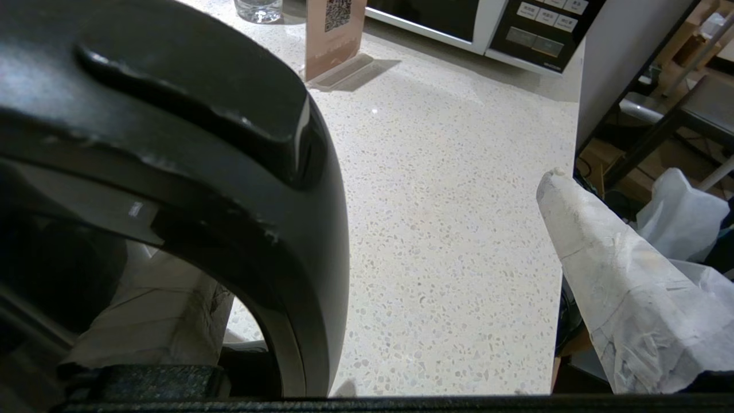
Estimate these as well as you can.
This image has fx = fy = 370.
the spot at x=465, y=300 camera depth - 11 in
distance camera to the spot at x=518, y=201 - 14 in
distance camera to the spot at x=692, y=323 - 3 in
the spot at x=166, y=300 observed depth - 3 in
